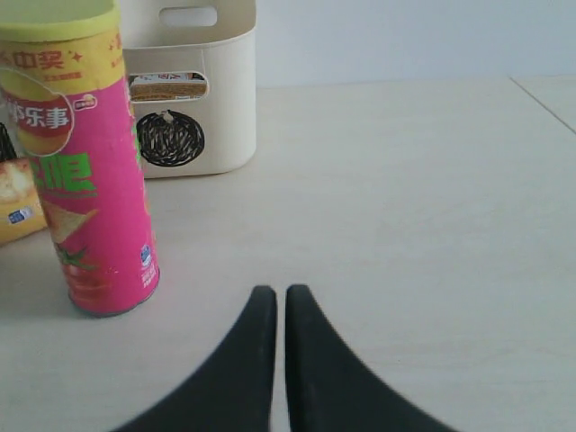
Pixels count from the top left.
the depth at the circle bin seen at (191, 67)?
The circle bin seen at (191, 67) sits about 38.9cm away.

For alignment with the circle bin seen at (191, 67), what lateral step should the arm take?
7.9cm left or so.

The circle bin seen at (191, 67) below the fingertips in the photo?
No.

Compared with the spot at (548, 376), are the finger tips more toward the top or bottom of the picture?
The finger tips are nearer the top of the picture than the spot at (548, 376).

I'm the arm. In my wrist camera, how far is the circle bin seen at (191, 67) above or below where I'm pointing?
Estimate: 4.2cm up.

